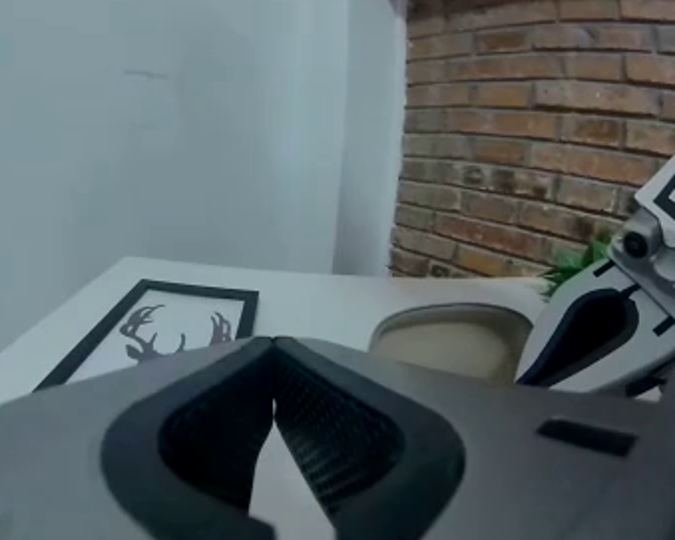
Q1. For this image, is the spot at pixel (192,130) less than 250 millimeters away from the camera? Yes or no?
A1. No.

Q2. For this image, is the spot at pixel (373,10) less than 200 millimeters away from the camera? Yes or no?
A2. No.

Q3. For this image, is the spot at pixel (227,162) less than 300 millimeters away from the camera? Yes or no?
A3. No.

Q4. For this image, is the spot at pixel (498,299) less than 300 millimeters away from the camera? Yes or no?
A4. No.

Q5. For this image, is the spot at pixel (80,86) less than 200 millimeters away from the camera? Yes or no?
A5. No.

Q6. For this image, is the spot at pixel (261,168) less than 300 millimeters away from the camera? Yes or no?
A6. No.

